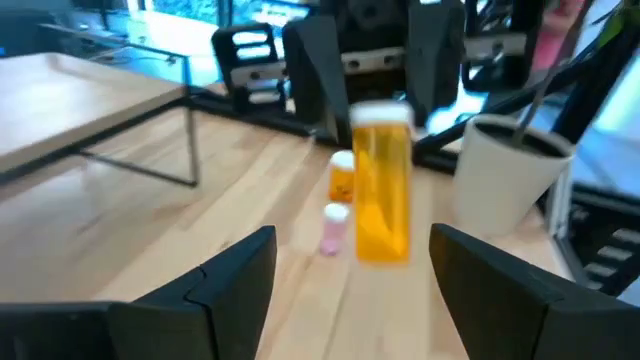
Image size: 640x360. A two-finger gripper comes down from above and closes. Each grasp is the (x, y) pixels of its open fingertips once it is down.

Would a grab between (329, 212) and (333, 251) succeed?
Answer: Yes

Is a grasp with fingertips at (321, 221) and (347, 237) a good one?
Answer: Yes

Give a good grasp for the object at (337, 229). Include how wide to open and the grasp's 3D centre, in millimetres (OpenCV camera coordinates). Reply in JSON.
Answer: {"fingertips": [[315, 229], [348, 230]], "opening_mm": 40, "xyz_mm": [10, 55, 377]}

